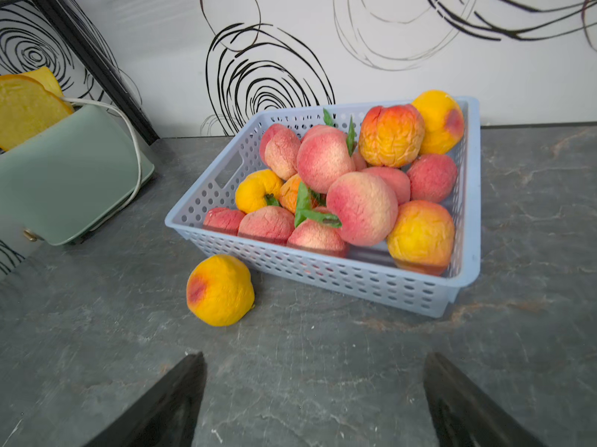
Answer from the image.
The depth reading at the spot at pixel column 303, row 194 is 27.5 cm.
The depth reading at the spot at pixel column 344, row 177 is 23.1 cm.
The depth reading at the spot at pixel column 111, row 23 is 58.9 cm.
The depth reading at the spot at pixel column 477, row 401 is 6.5 cm.
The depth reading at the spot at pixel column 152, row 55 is 60.5 cm.
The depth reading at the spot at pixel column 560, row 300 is 21.2 cm.
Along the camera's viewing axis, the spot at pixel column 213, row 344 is 29.5 cm out.
